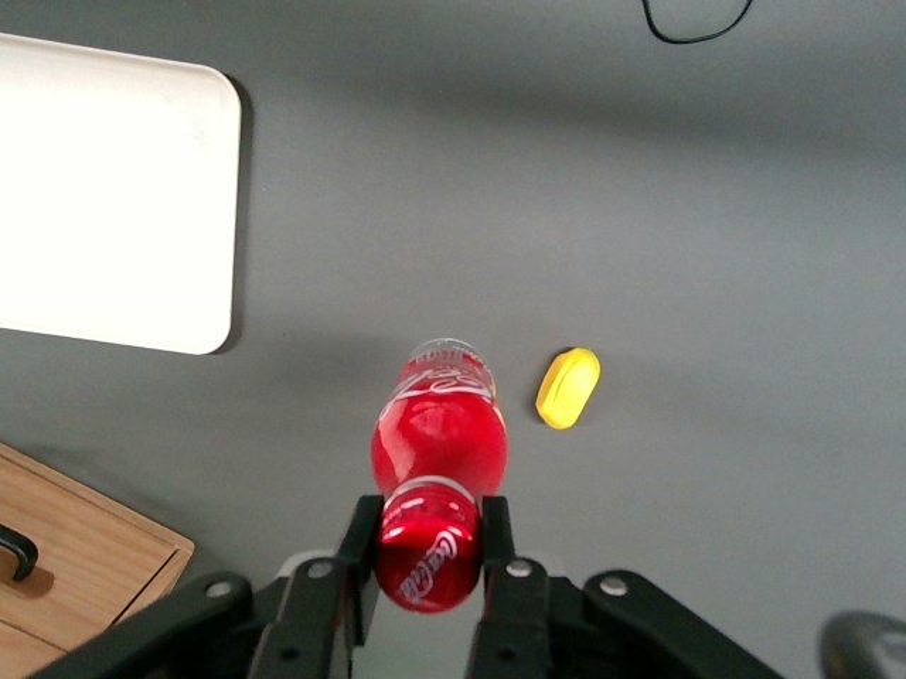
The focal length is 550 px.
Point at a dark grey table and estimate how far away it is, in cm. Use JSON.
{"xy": [708, 212], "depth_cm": 51.6}
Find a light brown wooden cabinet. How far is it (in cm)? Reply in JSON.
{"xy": [71, 572], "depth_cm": 48.3}
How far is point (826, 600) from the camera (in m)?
0.619
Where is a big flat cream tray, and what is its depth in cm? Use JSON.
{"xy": [106, 197], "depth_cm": 50.6}
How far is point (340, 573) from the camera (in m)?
0.110
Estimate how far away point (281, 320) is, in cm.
53.6
